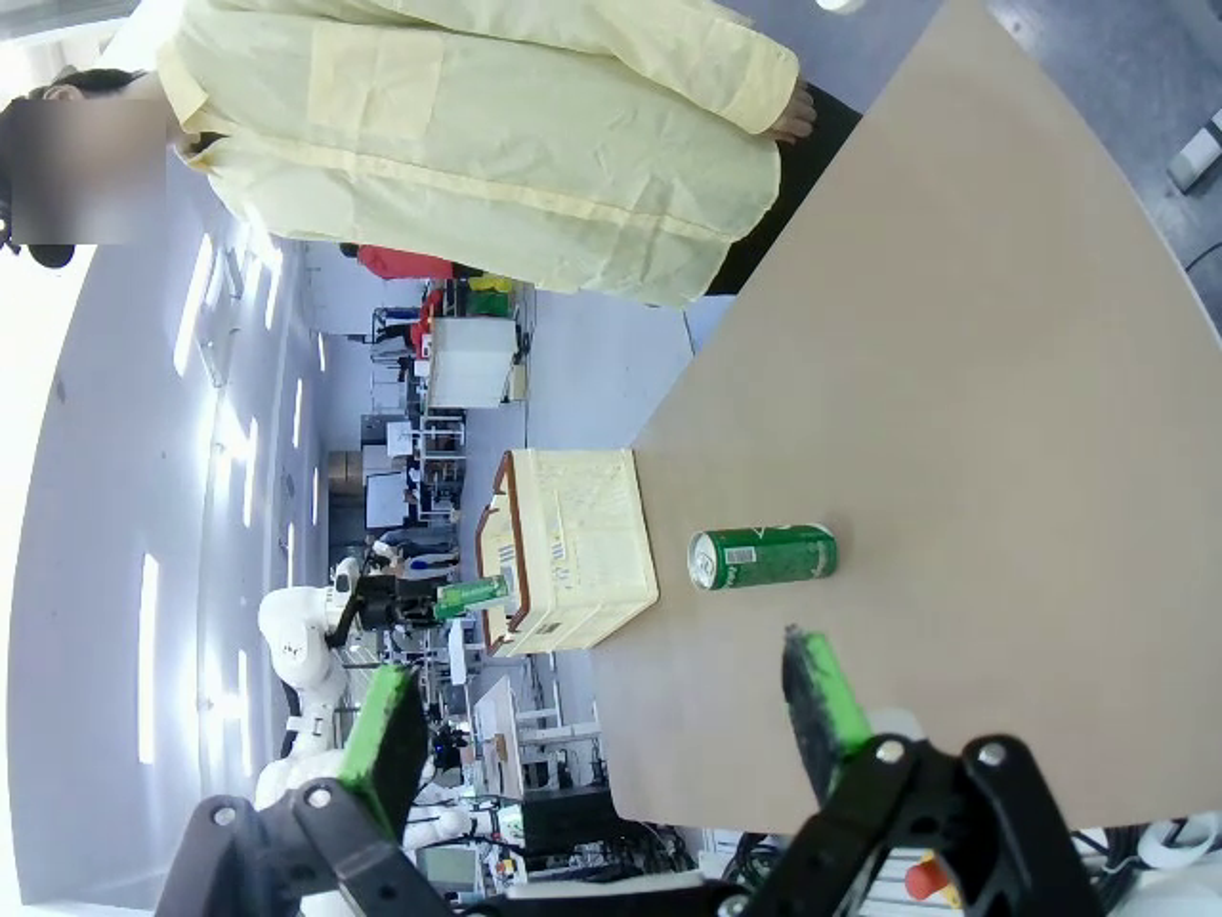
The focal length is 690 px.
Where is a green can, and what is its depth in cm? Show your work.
Position in the image: (732, 558)
Opposite edges: (761, 527), (765, 583)
Size in pixels = sqrt((765 - 761)^2 + (583 - 527)^2) = 56 px
Physical size ≈ 4.8 cm
Distance = focal length * physical size / size in pixels = 690 * 4.8 / 56 = 59.1 cm
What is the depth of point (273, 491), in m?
4.82
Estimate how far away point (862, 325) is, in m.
0.57
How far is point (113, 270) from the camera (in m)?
2.88
